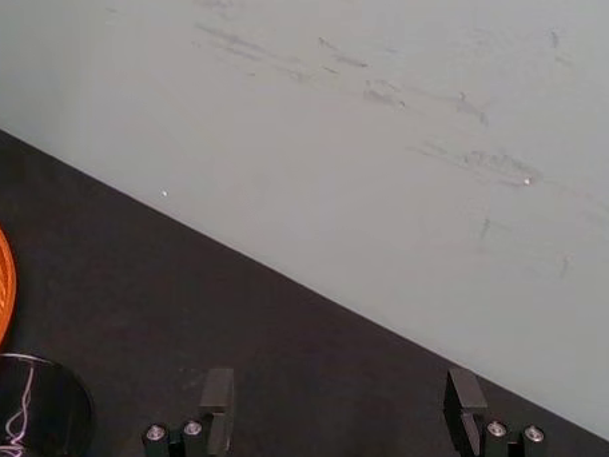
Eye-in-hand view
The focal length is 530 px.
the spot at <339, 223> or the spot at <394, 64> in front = spot at <394, 64>
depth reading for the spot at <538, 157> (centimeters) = 35
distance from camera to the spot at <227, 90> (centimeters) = 41
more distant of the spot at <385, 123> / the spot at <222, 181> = spot at <222, 181>
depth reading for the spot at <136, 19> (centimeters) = 41
